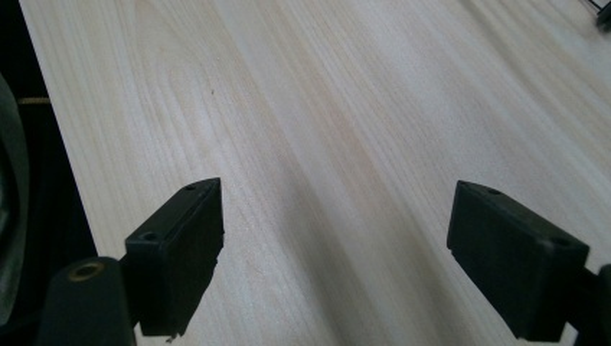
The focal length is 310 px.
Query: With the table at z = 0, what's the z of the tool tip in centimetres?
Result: 2.3
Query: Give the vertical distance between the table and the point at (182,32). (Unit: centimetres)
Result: 0.0
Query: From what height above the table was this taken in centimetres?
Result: 13.5
